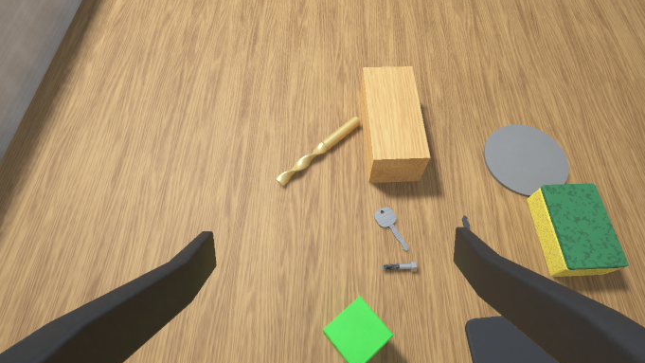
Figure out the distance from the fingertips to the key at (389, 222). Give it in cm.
23.8 cm
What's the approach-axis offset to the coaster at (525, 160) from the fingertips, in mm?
271 mm
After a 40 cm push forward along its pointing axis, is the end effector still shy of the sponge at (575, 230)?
no
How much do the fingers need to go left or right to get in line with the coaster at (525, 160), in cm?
22.0 cm right
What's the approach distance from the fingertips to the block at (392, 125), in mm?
244 mm
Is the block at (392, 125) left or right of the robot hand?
right
